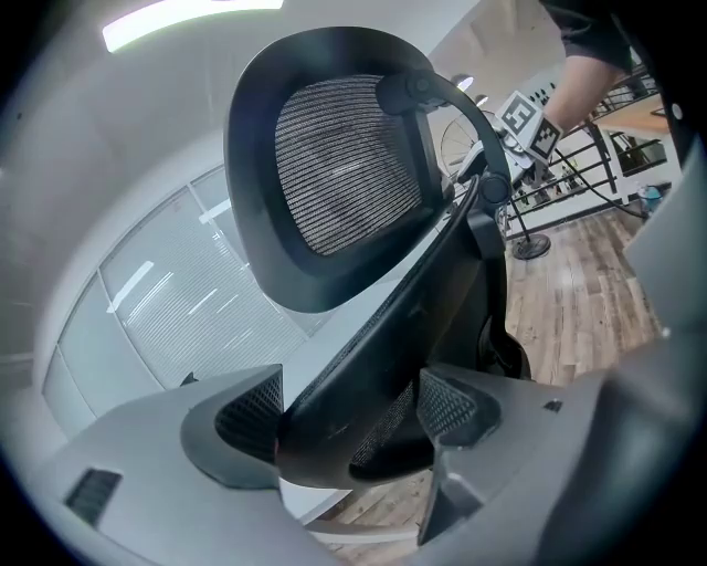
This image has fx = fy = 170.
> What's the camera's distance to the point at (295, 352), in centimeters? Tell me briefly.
The distance from the camera to the point at (295, 352) is 111.6 cm.
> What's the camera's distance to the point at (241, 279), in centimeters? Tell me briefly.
The distance from the camera to the point at (241, 279) is 103.1 cm.
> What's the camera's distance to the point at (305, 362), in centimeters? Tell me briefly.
The distance from the camera to the point at (305, 362) is 98.9 cm.
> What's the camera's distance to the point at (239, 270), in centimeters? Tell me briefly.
The distance from the camera to the point at (239, 270) is 103.2 cm.
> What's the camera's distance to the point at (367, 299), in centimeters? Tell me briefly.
The distance from the camera to the point at (367, 299) is 119.9 cm.
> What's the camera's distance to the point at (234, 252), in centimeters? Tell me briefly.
The distance from the camera to the point at (234, 252) is 103.4 cm.
